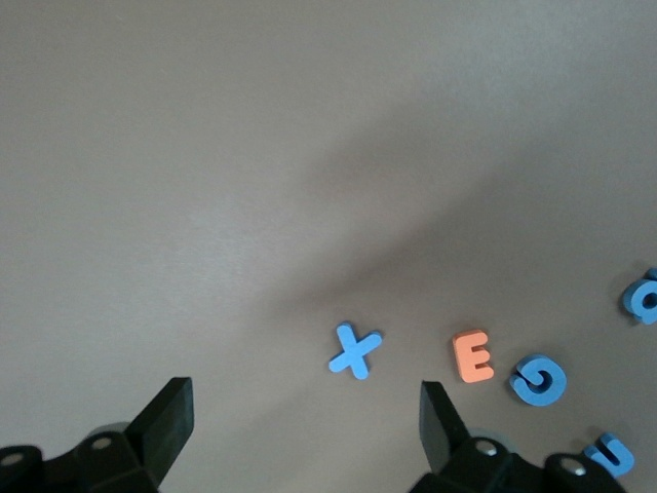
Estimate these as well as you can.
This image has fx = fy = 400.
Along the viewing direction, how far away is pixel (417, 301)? about 25.9 cm
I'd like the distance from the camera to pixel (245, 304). about 26.1 cm
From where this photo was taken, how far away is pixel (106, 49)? about 24.4 cm
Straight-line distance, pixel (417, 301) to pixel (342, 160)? about 10.2 cm
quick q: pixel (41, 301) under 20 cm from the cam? nope
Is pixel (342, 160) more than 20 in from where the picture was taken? nope
